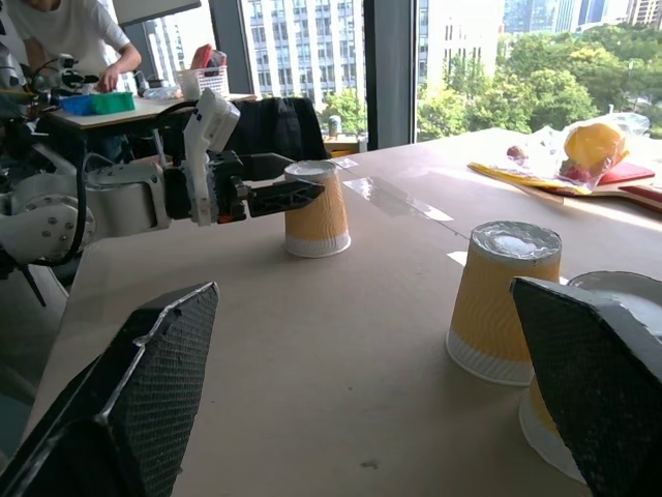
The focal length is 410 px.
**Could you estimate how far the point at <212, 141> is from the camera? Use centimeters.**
Approximately 34.1 cm.

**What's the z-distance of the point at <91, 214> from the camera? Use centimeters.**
The camera is 33.1 cm from the point at <91, 214>.

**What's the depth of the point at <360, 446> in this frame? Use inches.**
The depth is 8.9 in.

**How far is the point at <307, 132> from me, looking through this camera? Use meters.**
The depth is 1.081 m.

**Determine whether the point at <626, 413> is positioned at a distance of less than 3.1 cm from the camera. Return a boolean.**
False

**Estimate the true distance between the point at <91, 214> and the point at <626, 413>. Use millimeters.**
The distance is about 359 mm.

